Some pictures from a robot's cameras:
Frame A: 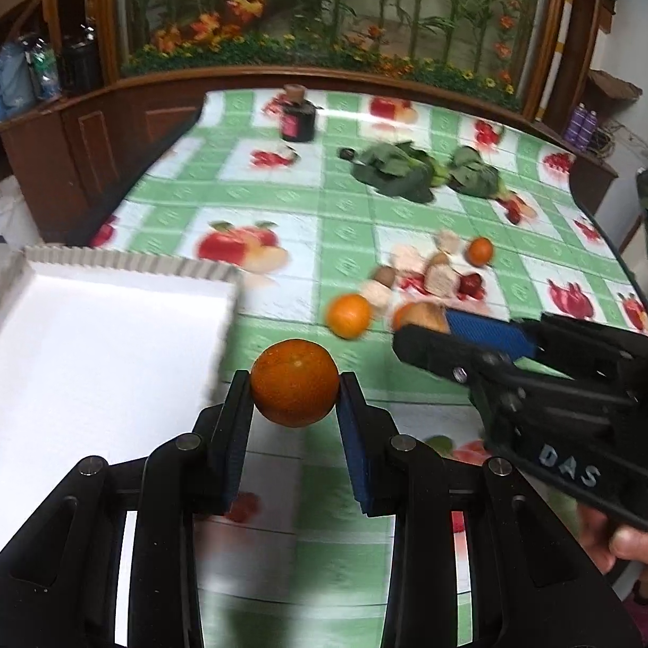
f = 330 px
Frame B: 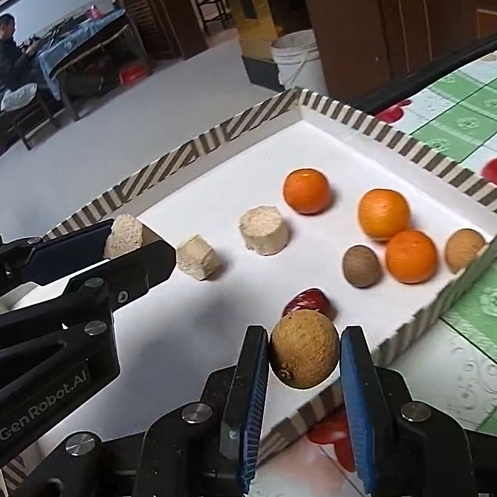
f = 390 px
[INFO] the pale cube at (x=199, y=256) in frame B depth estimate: 23 cm
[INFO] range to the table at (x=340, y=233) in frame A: 33 cm
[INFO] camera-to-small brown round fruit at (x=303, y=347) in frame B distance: 11 cm
